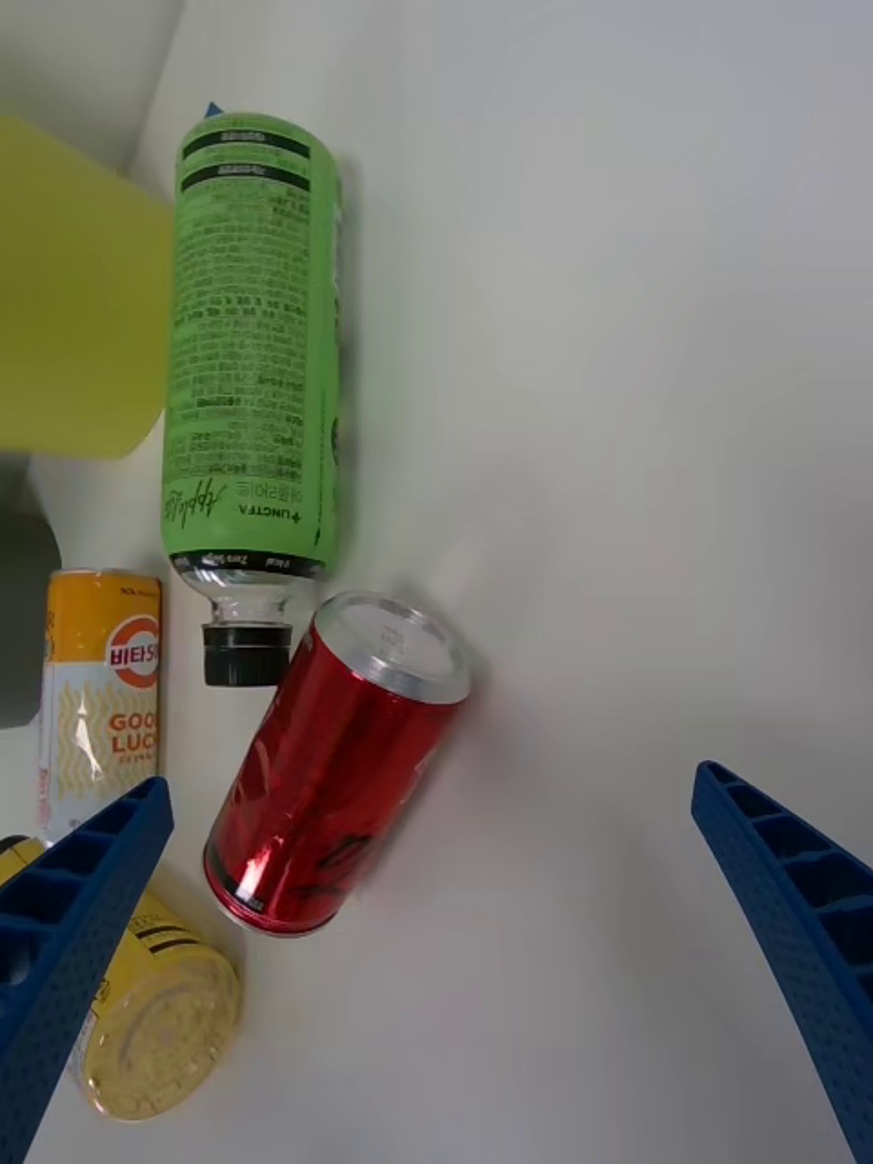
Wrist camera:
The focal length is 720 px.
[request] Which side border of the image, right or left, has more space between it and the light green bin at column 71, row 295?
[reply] right
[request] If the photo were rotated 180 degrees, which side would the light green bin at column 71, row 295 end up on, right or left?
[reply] right
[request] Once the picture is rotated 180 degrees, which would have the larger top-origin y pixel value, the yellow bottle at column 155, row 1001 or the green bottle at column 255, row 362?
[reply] the green bottle
